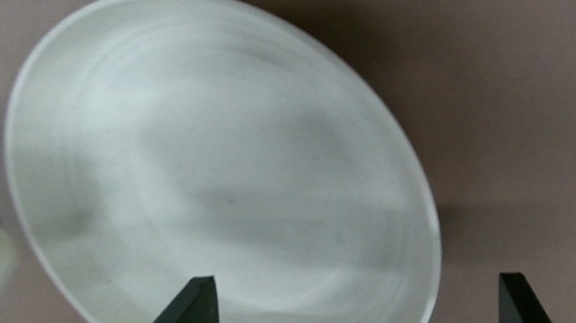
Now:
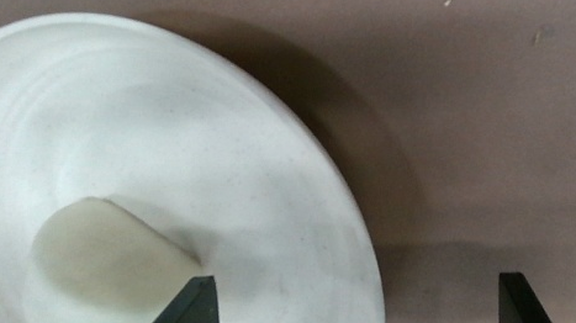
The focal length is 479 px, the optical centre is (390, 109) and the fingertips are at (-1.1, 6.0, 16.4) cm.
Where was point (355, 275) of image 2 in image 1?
[409, 227]
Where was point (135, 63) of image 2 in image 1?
[208, 33]
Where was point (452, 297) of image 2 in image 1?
[491, 248]
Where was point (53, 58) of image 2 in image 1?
[133, 29]
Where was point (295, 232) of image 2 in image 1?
[353, 188]
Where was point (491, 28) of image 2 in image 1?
[543, 9]
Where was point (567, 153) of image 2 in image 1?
out of view
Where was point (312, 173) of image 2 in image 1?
[375, 136]
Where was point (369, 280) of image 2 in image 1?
[423, 231]
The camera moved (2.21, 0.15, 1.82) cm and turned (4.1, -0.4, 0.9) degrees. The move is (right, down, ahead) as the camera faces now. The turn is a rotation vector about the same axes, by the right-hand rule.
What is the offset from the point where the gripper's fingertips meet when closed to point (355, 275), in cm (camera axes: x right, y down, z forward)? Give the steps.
Match in image 1: (409, 227)
Lens distortion: small
With the camera's turn undone = (409, 227) rotated by (-4.1, 0.4, -0.9) degrees = (415, 264)
Shift in x = 415 - 355 = 60 px
Pixels from centre = 415 - 390 = 25 px
Depth = (focal length * move right - pixels from centre * move ahead) / shift = (479 * 2.21 - 25 * 1.82) / 60 = (1058.59 - 45.5) / 60 = 1013.09 / 60 = 16.9 cm
Right of the camera = (x - centre x) * depth / focal length = (355 - 390) * 16.9 / 479 = -1.2 cm
Down from the camera = (y - centre y) * depth / focal length = (275 - 109) * 16.9 / 479 = 5.9 cm
From the fingertips = (right, down, depth) - fingertips = (-1.2, 5.9, 16.9) - (-1.1, 6.0, 16.4) = (-0.1, -0.1, 0.5) cm
Between the fingers? yes
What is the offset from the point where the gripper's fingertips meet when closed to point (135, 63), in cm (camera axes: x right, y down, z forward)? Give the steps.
Match in image 1: (208, 33)
Lens distortion: small
With the camera's turn undone = (208, 33) rotated by (-4.1, 0.4, -0.9) degrees = (212, 71)
Shift in x = 212 - 135 = 77 px
Pixels from centre = 212 - 390 = -178 px
Depth = (focal length * move right - pixels from centre * move ahead) / shift = (479 * 2.21 - (-178) * 1.82) / 77 = (1058.59 - (-323.96)) / 77 = 1382.55 / 77 = 18.0 cm
Right of the camera = (x - centre x) * depth / focal length = (135 - 390) * 18.0 / 479 = -9.6 cm
Down from the camera = (y - centre y) * depth / focal length = (63 - 109) * 18.0 / 479 = -1.7 cm
From the fingertips = (right, down, depth) - fingertips = (-9.6, -1.7, 18.0) - (-1.1, 6.0, 16.4) = (-8.5, -7.7, 1.6) cm
Between the fingers? no
